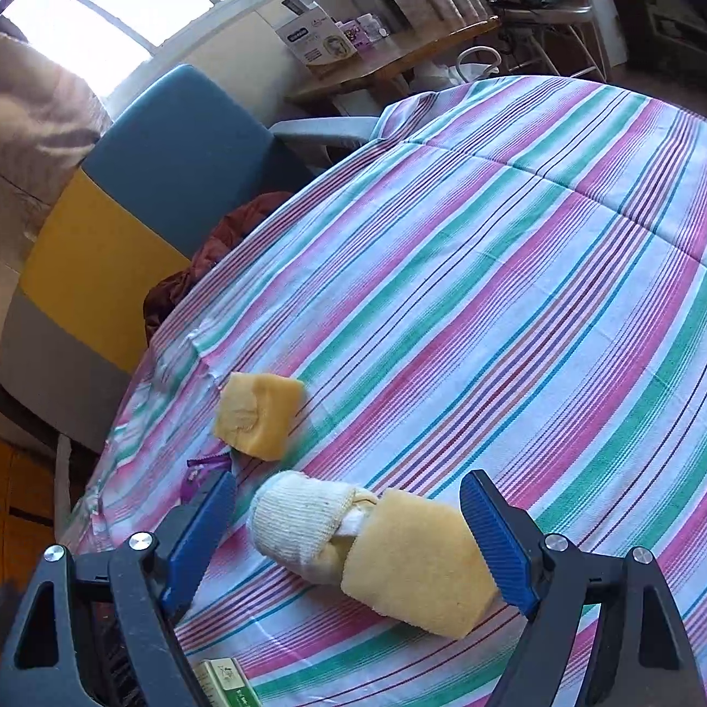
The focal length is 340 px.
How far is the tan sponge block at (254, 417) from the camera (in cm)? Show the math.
Real size: about 5.6 cm
Endpoints: (243, 453), (268, 374)
Apparent size = sqrt((268 - 243)^2 + (453 - 374)^2) = 83 px
Depth = focal length * real size / apparent size = 340 * 5.6 / 83 = 22.9 cm
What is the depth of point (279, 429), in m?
0.224
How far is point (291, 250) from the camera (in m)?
0.331
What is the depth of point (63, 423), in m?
0.820
